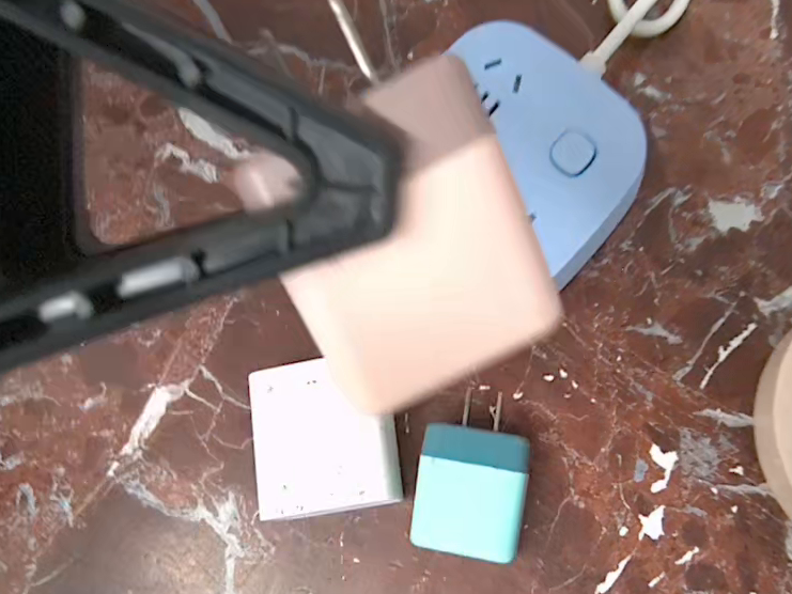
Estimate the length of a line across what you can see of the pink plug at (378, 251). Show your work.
Real size ≈ 4.0 cm
Endpoints: (288, 297), (516, 183)
Size in pixels = √((516 - 288)² + (297 - 183)²) = 255 px
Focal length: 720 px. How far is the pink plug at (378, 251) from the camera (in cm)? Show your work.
Depth = focal length · real size / size in pixels = 720 · 4.0 / 255 = 11.3 cm
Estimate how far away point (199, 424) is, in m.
0.329
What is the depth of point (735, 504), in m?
0.280
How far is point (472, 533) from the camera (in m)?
0.271
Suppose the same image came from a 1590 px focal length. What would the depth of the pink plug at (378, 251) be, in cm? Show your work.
Depth = focal length · real size / size in pixels = 1590 · 4.0 / 255 = 24.9 cm
